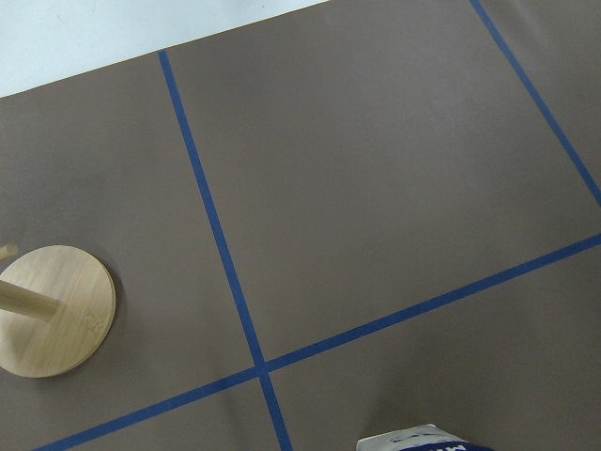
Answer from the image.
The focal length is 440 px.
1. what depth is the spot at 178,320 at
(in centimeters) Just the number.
43.1
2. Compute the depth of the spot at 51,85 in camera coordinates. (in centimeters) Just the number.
52.4
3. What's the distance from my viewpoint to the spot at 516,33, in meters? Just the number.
0.544
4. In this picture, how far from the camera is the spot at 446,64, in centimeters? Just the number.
53.0
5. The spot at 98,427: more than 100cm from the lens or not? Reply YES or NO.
NO.
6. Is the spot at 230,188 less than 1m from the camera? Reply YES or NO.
YES.
